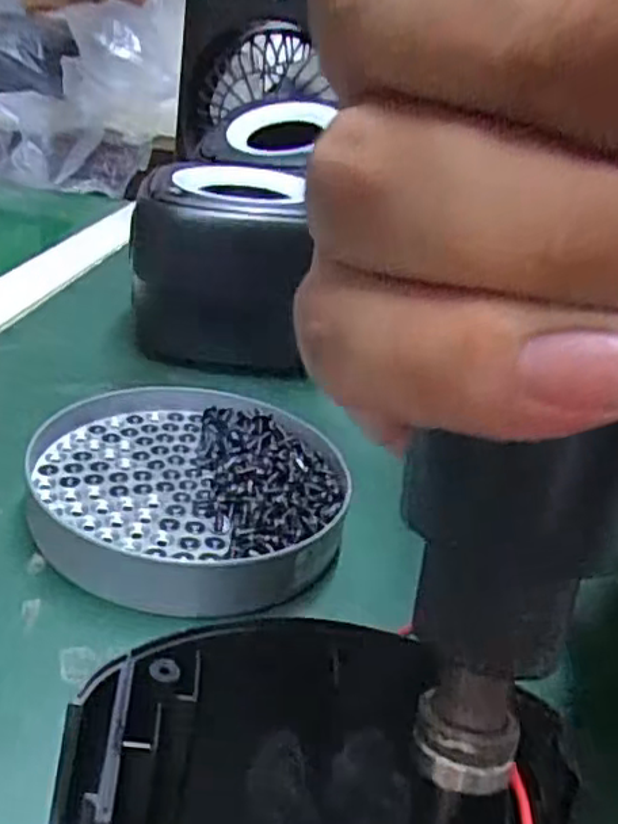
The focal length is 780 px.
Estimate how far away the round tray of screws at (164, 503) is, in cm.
28.6
